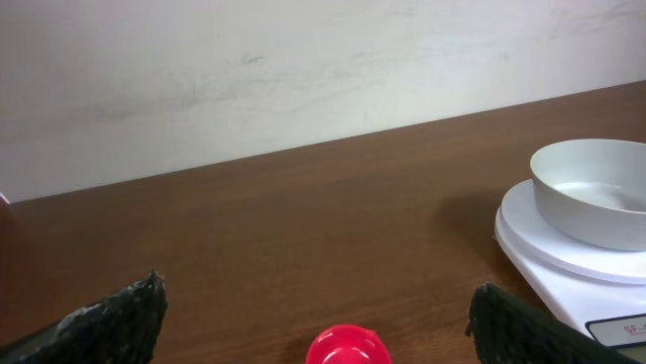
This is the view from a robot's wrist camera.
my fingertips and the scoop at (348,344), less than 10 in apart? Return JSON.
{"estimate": true}
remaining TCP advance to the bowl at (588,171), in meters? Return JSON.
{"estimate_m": 0.219}
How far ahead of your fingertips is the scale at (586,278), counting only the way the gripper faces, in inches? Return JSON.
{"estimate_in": 4.9}
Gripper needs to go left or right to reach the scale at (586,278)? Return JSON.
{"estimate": "right"}
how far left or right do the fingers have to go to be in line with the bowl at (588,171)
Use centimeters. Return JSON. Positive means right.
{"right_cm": 25.9}
